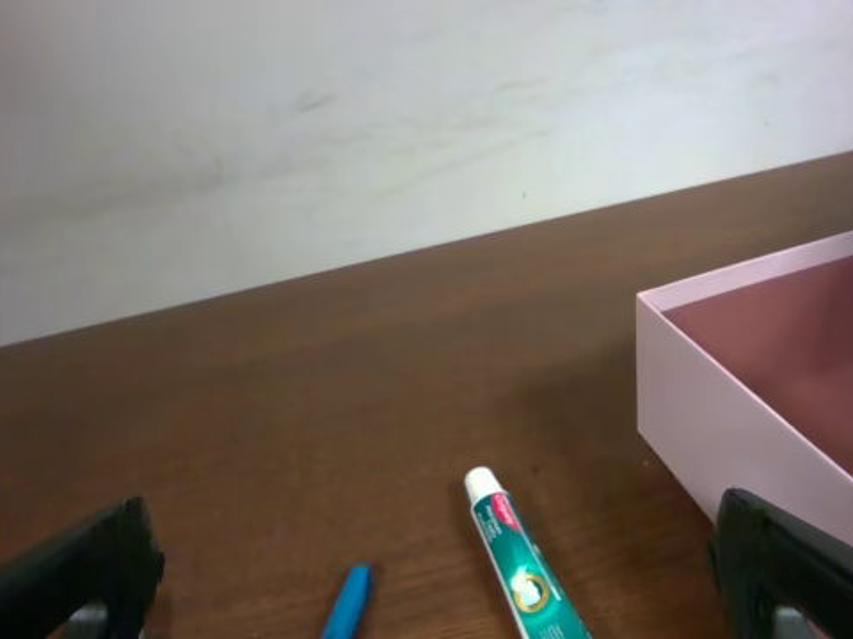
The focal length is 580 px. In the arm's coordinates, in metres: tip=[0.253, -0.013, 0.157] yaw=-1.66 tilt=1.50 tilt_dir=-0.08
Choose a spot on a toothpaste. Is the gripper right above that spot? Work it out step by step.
Toothpaste: pixel (541, 609)
Spot straight below the gripper: below the image
Offset right in the image ≈ 0.015 m
Offset up in the image ≈ 0.080 m
Image right, in the arm's axes = (cos(yaw), sin(yaw)) = (cos(-1.66), sin(-1.66)) = (-0.089, -0.996)
Image up, in the arm's axes = (-sin(yaw), cos(yaw)) = (0.996, -0.089)
Move = offset right · image right + offset up · image up = 0.015 · (-0.089, -0.996) + 0.080 · (0.996, -0.089) = (0.078, -0.022) m
Goal = tip + move = (0.253, -0.013) + (0.078, -0.022) = (0.331, -0.035) m
Distance to move = √(0.078² + (-0.022)²) = 0.081 m
Lined up (within 0.02 m)? 0.081 ≥ 0.02, so no
